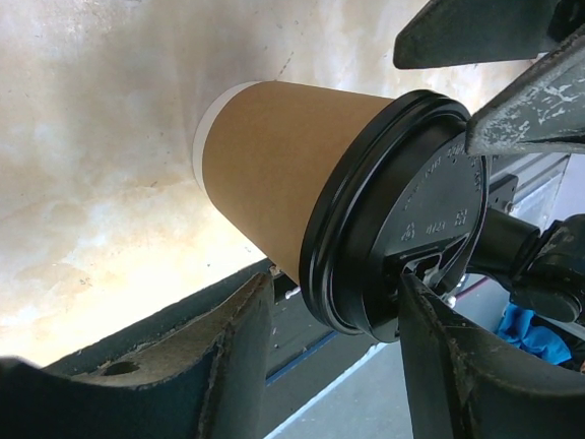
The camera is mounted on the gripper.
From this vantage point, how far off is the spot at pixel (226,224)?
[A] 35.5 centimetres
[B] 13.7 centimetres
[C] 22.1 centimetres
C
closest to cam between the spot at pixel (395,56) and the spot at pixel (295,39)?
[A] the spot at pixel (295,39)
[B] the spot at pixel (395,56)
B
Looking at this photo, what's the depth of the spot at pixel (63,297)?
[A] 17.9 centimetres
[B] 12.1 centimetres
A
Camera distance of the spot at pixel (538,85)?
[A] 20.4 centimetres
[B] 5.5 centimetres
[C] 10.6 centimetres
C
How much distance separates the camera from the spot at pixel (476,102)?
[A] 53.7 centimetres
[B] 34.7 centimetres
B
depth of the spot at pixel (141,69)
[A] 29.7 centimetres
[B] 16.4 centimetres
B
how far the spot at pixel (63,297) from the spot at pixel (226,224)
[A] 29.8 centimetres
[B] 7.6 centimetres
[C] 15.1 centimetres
B
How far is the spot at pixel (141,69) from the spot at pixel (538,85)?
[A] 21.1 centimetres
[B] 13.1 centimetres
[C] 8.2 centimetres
B
